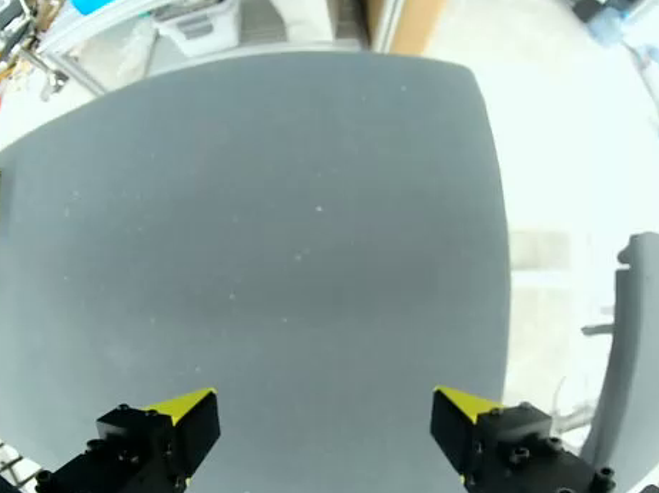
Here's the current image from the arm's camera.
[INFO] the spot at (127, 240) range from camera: 32.8 cm
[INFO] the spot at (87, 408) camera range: 29.9 cm
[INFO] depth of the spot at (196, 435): 8.5 cm
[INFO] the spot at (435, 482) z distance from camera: 29.5 cm
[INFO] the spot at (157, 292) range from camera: 32.1 cm
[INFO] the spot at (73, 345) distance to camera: 31.0 cm
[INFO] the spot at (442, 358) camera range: 31.7 cm
